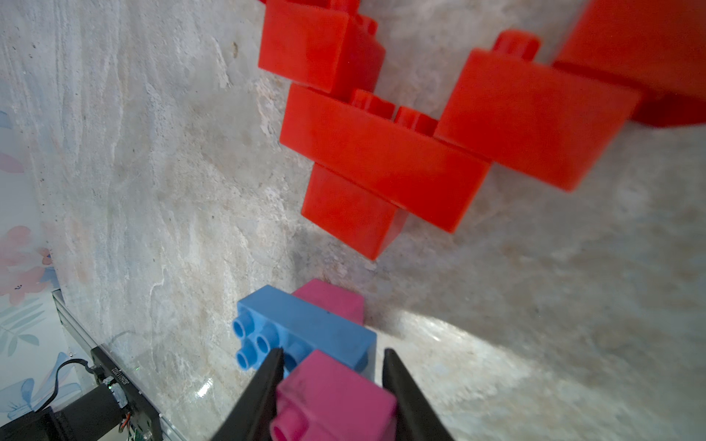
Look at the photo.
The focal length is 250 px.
Right now, the red lego at 320,48 is 10 cm from the gripper tips.
Along the camera's viewing axis, the blue brick at 278,320 is 10 cm out.
